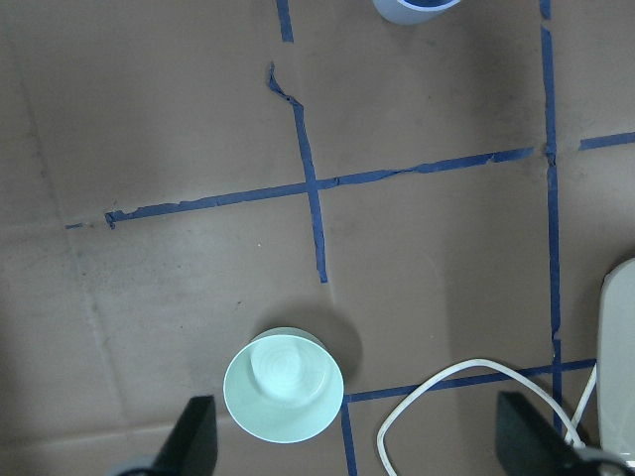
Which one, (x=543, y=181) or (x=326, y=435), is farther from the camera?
(x=326, y=435)

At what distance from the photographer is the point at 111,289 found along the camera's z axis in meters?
0.47

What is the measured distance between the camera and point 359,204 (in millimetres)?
456

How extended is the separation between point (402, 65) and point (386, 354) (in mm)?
294

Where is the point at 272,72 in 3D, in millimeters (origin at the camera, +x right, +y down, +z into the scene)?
(-47, -150, 425)

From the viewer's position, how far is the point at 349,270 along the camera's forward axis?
0.47m

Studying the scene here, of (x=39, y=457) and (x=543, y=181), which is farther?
(x=39, y=457)

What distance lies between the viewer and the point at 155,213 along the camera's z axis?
455 millimetres

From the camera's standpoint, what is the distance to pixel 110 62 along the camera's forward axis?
0.42 metres

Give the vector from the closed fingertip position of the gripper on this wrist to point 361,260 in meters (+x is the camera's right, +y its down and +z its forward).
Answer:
(0.028, -0.034, 0.310)

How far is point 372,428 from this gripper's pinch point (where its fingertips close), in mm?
392

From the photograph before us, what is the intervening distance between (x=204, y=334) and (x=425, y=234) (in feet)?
0.83

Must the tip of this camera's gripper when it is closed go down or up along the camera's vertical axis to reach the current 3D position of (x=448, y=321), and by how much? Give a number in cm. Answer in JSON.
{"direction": "down", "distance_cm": 3.2}

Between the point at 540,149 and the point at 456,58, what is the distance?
0.12 meters

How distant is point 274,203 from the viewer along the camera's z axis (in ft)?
1.49

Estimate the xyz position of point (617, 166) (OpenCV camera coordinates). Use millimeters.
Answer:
(290, -68, 450)

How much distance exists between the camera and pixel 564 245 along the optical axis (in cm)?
46.9

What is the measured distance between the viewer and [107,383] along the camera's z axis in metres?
0.50

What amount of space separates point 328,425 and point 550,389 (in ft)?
0.82

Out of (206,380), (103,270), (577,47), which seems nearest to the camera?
(577,47)

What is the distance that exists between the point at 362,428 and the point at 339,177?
0.28m

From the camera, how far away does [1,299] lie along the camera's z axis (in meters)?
0.47

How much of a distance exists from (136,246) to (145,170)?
7.8cm

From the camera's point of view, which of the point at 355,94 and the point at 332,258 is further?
the point at 332,258

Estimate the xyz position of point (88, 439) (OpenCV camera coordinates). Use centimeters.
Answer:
(-26.5, 23.2, 51.5)

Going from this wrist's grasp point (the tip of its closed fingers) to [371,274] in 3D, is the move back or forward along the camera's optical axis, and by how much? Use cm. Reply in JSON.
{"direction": "forward", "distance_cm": 31.3}

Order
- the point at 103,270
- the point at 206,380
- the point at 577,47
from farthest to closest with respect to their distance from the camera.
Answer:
1. the point at 206,380
2. the point at 103,270
3. the point at 577,47
